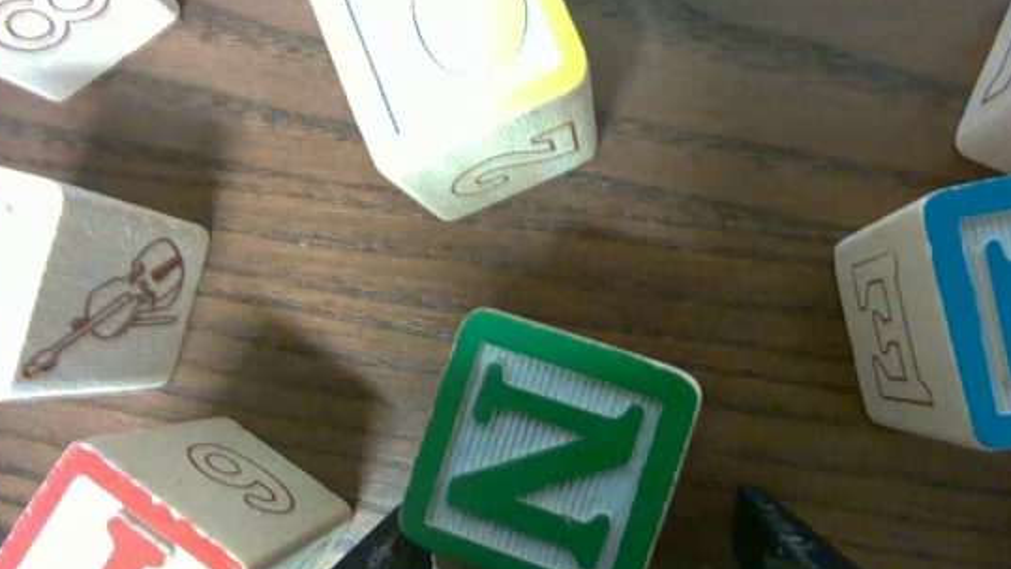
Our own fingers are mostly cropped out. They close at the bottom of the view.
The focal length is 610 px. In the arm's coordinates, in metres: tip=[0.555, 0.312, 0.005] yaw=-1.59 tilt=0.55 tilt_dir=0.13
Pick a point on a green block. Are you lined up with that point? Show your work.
Green block: pixel (565, 414)
Spot straight below the gripper: (564, 549)
Gap right in the picture ≈ 0.002 m
Gap up in the picture ≈ 0.022 m
Picture right, in the arm's axes = (cos(yaw), sin(yaw)) = (cos(-1.59), sin(-1.59)) = (-0.019, -1.000)
Picture up, in the arm's axes = (-sin(yaw), cos(yaw)) = (1.000, -0.019)
Move = gap right · picture right + gap up · picture up = 0.002 · (-0.019, -1.000) + 0.022 · (1.000, -0.019) = (0.022, -0.002) m
New position = tip + move = (0.555, 0.312) + (0.022, -0.002) = (0.577, 0.310) m
Distance to move = √(0.022² + (-0.002)²) = 0.022 m
Lined up (within 0.02 m)? 0.022 ≥ 0.02, so no
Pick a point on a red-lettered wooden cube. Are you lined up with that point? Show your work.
Red-lettered wooden cube: pixel (169, 538)
Spot straight below the gripper: (564, 549)
Gap right in the picture ≈ -0.047 m
Gap up in the picture ≈ 0.006 m
Picture right, in the arm's axes = (cos(yaw), sin(yaw)) = (cos(-1.59), sin(-1.59)) = (-0.019, -1.000)
Picture up, in the arm's axes = (-sin(yaw), cos(yaw)) = (1.000, -0.019)
Move = gap right · picture right + gap up · picture up = -0.047 · (-0.019, -1.000) + 0.006 · (1.000, -0.019) = (0.007, 0.047) m
New position = tip + move = (0.555, 0.312) + (0.007, 0.047) = (0.562, 0.359) m
Distance to move = √(0.007² + 0.047²) = 0.048 m
Lined up (within 0.02 m)? 0.048 ≥ 0.02, so no
